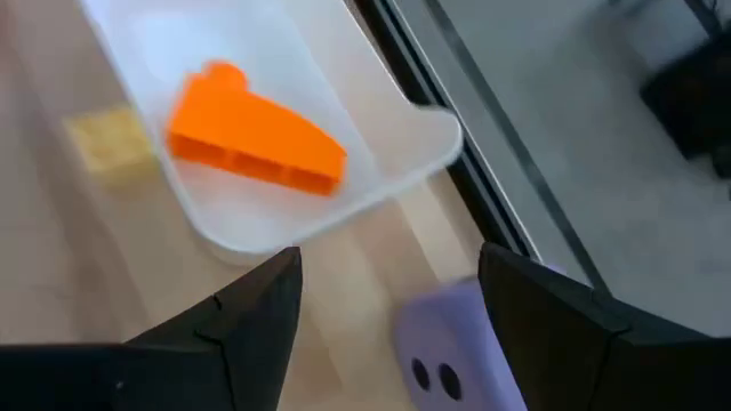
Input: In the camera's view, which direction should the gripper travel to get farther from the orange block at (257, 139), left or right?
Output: Right
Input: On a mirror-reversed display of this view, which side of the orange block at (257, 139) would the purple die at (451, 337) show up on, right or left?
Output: Left
